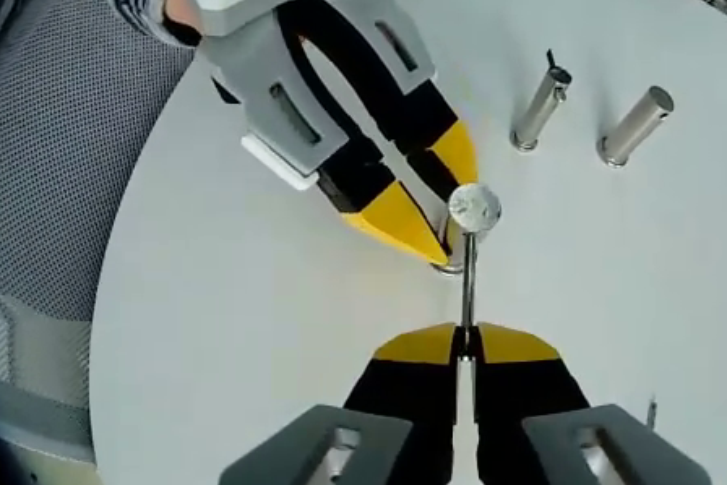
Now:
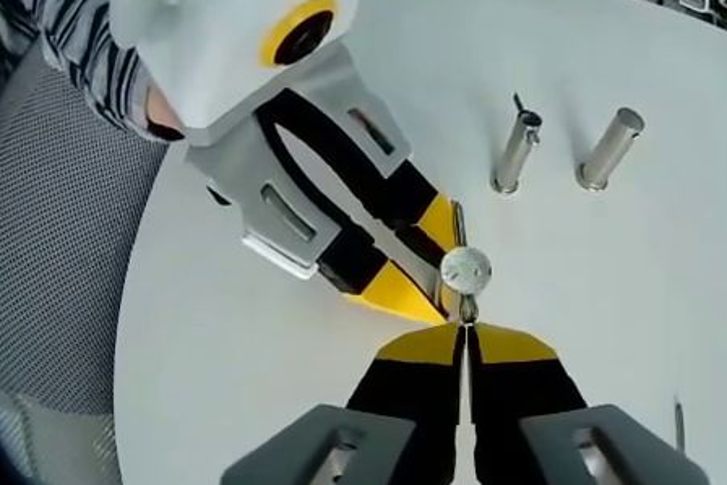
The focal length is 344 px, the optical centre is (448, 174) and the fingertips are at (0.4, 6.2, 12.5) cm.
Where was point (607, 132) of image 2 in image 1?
[636, 107]
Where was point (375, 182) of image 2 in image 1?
[393, 98]
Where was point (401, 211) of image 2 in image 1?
[416, 135]
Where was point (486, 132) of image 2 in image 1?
[512, 87]
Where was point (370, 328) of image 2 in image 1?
[367, 257]
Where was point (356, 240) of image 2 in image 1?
[363, 152]
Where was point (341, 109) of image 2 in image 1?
[367, 19]
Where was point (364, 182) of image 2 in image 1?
[381, 99]
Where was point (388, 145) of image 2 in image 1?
[412, 62]
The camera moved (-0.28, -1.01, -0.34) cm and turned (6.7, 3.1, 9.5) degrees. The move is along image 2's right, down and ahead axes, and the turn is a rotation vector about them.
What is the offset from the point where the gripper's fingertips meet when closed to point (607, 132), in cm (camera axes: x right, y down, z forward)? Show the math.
Match in image 1: (636, 107)
Lens distortion: too large to triangulate
Depth by eye ≈ 20.1 cm
Right of the camera ≈ 10.1 cm
Down from the camera ≈ -2.7 cm
From the fingertips = (right, down, depth) − fingertips = (10.1, -2.7, 20.1) − (0.4, 6.2, 12.5) = (9.7, -8.9, 7.6) cm
Between the fingers? no
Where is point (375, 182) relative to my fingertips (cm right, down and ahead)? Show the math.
Match in image 1: (393, 98)
Lens distortion: too large to triangulate
Depth by eye ≈ 14.7 cm
Right of the camera = (x − centre x) × depth / focal length = (375 − 448) × 14.7 / 344 = -3.1 cm
Down from the camera = (y − centre y) × depth / focal length = (182 − 174) × 14.7 / 344 = 0.3 cm
From the fingertips = (right, down, depth) − fingertips = (-3.1, 0.3, 14.7) − (0.4, 6.2, 12.5) = (-3.5, -5.9, 2.2) cm
Between the fingers? no
